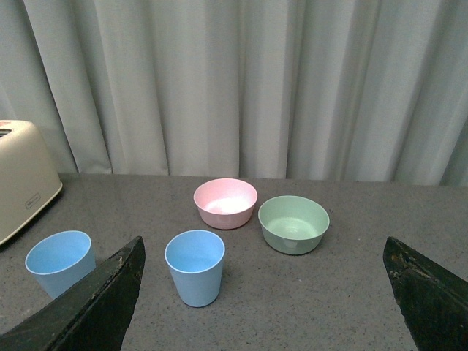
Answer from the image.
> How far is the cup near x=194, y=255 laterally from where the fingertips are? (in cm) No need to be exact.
Best guess: 7 centimetres to the left.
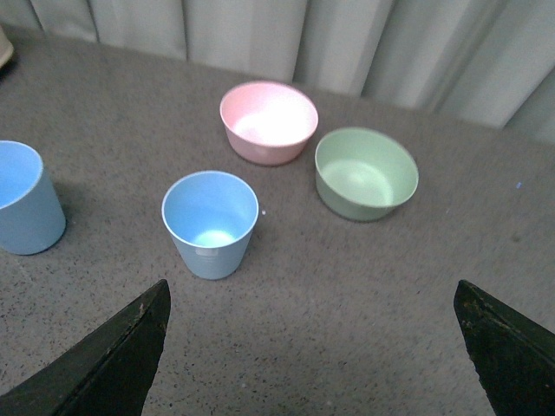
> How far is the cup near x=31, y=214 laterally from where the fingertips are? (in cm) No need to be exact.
Best guess: 21 centimetres to the left.
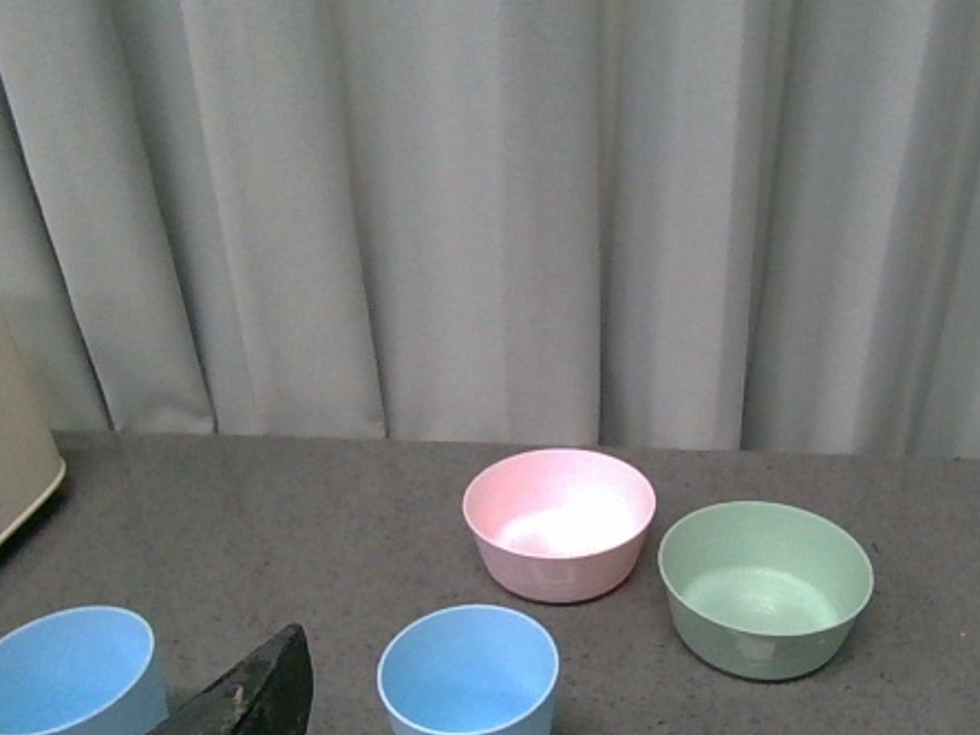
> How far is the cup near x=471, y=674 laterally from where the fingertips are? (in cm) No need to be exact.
Best guess: 6 centimetres to the left.
